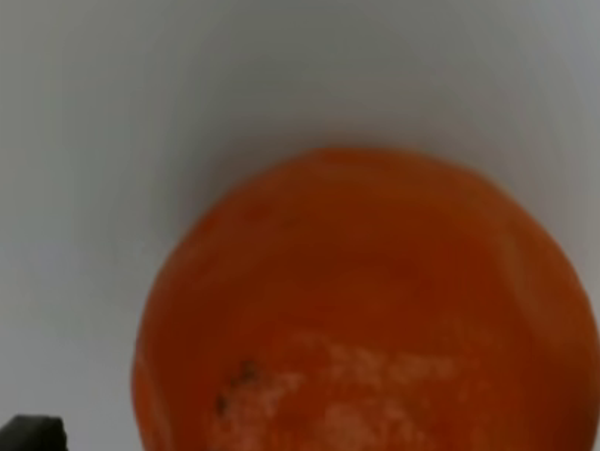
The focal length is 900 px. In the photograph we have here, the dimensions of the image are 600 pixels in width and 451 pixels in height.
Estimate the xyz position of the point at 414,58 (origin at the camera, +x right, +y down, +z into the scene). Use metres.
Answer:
(0.020, -0.029, 0.157)

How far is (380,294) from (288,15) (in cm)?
5.8

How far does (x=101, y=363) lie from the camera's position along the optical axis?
174 mm

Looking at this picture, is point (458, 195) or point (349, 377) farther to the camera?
point (458, 195)

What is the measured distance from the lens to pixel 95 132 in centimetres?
16.0

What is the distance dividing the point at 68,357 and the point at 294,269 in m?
0.067

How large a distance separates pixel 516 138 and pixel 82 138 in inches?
3.05

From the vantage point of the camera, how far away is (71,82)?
6.22 inches

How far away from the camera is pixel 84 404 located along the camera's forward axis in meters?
0.177

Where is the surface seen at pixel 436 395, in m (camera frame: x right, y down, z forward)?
(0.018, 0.023, 0.121)

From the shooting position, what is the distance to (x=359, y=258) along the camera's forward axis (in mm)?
126

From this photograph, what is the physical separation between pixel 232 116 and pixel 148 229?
2.6 centimetres

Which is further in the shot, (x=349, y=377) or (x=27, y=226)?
(x=27, y=226)

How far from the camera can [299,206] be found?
0.450 feet

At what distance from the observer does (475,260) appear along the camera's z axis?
13.0 cm

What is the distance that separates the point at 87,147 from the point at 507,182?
0.076 m

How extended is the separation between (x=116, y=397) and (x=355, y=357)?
7.1 cm

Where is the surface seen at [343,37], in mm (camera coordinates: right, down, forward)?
(8, -33, 157)

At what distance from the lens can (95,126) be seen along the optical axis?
160 mm

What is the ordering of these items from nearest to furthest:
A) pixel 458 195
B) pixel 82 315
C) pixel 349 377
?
1. pixel 349 377
2. pixel 458 195
3. pixel 82 315

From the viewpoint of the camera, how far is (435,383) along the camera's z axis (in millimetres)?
121

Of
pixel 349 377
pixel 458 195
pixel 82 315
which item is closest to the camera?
pixel 349 377

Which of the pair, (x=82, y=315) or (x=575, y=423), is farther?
(x=82, y=315)
